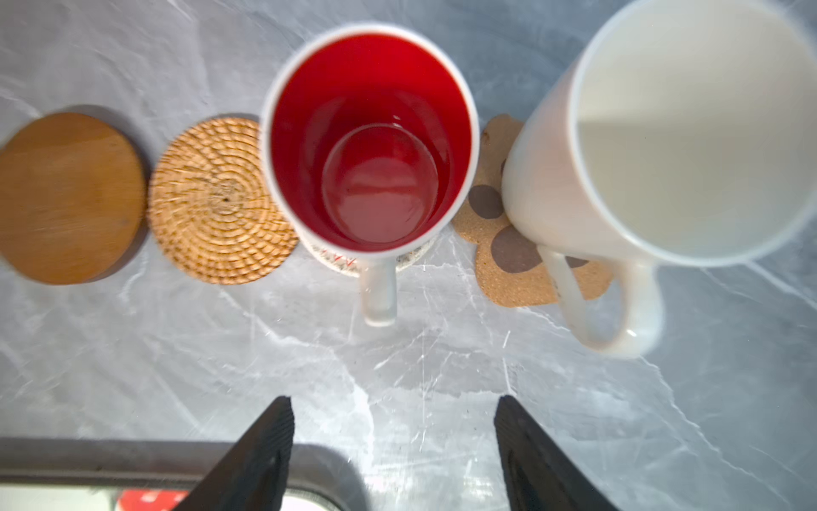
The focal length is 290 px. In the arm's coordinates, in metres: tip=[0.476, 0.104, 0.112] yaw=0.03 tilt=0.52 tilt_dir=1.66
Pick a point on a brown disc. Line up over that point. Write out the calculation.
Brown disc: pixel (72, 190)
Spot straight below the gripper: (400, 334)
Error right in the picture: about -0.220 m
Error up in the picture: about 0.092 m
Picture right, in the arm's axes = (cos(yaw), sin(yaw)) = (cos(0.03), sin(0.03)) = (1.000, 0.030)
Picture up, in the arm's axes = (-sin(yaw), cos(yaw)) = (-0.030, 1.000)
Move = error right * picture right + error up * picture up = -0.220 * (1.000, 0.030) + 0.092 * (-0.030, 1.000) = (-0.223, 0.085) m
Goal = tip + move = (0.476, 0.104) + (-0.223, 0.085) = (0.253, 0.189) m
Length of the move = sqrt((-0.223)^2 + 0.085^2) = 0.239 m
Lined up before moving (within 0.02 m)? 0.239 >= 0.02, so no
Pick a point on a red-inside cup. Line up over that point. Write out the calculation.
Red-inside cup: pixel (330, 103)
Spot straight below the gripper: (400, 334)
Error right in the picture: about -0.033 m
Error up in the picture: about 0.117 m
Picture right, in the arm's axes = (cos(yaw), sin(yaw)) = (cos(0.03), sin(0.03)) = (1.000, 0.030)
Picture up, in the arm's axes = (-sin(yaw), cos(yaw)) = (-0.030, 1.000)
Move = error right * picture right + error up * picture up = -0.033 * (1.000, 0.030) + 0.117 * (-0.030, 1.000) = (-0.037, 0.116) m
Goal = tip + move = (0.476, 0.104) + (-0.037, 0.116) = (0.439, 0.220) m
Length of the move = sqrt((-0.037)^2 + 0.116^2) = 0.122 m
Lined up before moving (within 0.02 m)? 0.122 >= 0.02, so no
